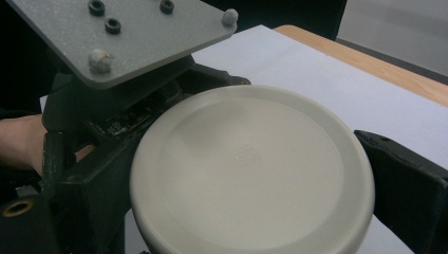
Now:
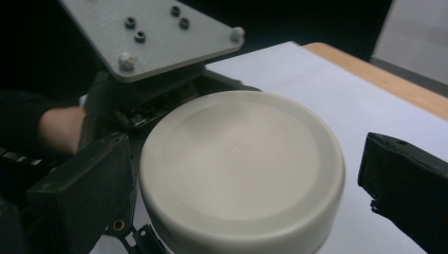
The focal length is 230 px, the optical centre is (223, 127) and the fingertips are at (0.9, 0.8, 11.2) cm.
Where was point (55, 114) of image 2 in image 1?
[6, 126]
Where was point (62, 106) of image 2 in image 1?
[14, 116]
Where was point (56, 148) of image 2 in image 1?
[12, 165]
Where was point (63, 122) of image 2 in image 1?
[18, 134]
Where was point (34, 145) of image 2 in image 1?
out of view
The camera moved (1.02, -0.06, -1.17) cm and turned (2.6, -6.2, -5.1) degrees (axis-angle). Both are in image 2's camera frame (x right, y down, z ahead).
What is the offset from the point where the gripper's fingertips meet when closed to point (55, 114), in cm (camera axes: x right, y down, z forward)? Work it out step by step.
Match in image 1: (6, 126)
Lens distortion: small
Corrected for the turn = (6, 126) rotated by (-2.6, 6.2, 5.1) degrees = (49, 120)
Parallax in x = 49 - 55 = -6 px, too small to triangulate
Depth ≈ 20.4 cm
Right of the camera = (x - centre x) · depth / focal length = (55 - 223) · 20.4 / 230 = -14.9 cm
Down from the camera = (y - centre y) · depth / focal length = (114 - 127) · 20.4 / 230 = -1.2 cm
Offset = (right, down, depth) - fingertips = (-14.9, -1.2, 20.4) - (0.9, 0.8, 11.2) = (-15.8, -2.0, 9.2) cm
Between the fingers? no
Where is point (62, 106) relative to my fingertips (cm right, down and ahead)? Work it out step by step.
Match in image 1: (14, 116)
Lens distortion: small
Corrected for the turn = (14, 116) rotated by (-2.6, 6.2, 5.1) degrees = (57, 111)
Parallax in x = 57 - 62 = -5 px, too small to triangulate
Depth ≈ 21.5 cm
Right of the camera = (x - centre x) · depth / focal length = (62 - 223) · 21.5 / 230 = -15.1 cm
Down from the camera = (y - centre y) · depth / focal length = (106 - 127) · 21.5 / 230 = -2.0 cm
Offset = (right, down, depth) - fingertips = (-15.1, -2.0, 21.5) - (0.9, 0.8, 11.2) = (-16.0, -2.8, 10.3) cm
Between the fingers? no
